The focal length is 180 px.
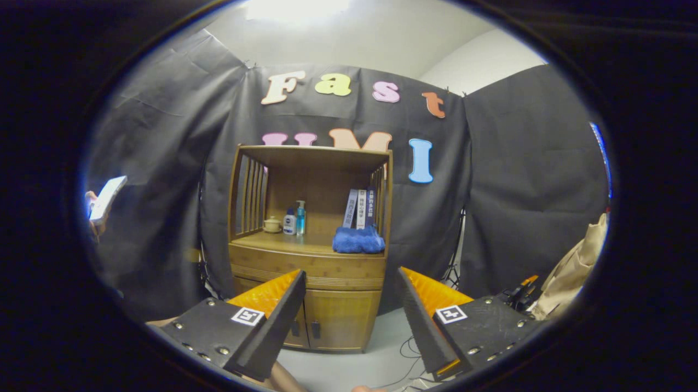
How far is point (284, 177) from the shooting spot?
915mm

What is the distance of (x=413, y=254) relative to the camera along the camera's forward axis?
984 mm

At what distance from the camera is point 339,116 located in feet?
3.116

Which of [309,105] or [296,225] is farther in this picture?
[309,105]

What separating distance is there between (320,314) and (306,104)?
3.996 ft

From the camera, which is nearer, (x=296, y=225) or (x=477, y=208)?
(x=296, y=225)

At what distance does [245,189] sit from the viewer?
64.6 cm

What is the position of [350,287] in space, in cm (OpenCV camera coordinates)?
(0.6, 35.5, 53.1)

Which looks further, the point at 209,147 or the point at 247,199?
the point at 209,147

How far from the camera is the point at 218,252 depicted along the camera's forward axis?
791mm

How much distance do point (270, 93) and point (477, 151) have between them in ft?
4.790

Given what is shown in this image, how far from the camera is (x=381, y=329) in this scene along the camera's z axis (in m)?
0.823

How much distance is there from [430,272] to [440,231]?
13.41 inches

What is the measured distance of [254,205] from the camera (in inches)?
29.02

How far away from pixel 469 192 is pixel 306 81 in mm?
1402

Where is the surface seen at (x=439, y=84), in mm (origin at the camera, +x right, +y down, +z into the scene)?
(864, -1278, 1255)

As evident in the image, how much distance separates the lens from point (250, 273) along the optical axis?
504 millimetres

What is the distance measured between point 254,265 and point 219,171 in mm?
682

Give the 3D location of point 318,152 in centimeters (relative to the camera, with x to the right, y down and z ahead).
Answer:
(-11.0, -18.2, 63.2)

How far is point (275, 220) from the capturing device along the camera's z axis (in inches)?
31.91

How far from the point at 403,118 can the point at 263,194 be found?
97.7cm
